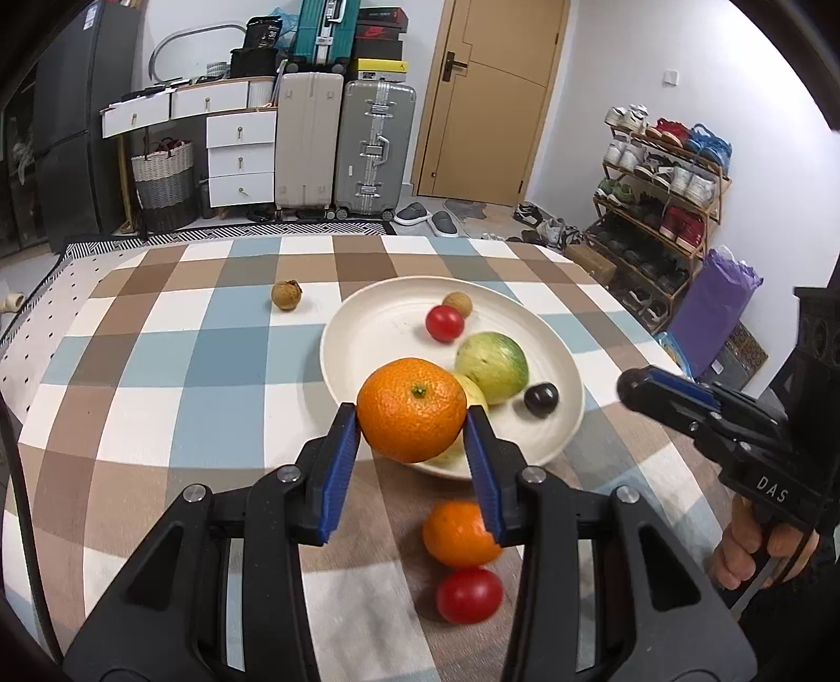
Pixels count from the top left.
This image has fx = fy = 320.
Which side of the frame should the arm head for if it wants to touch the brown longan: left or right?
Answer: left
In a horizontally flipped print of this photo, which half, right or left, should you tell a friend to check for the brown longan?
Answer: right
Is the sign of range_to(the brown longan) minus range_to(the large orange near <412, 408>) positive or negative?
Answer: positive
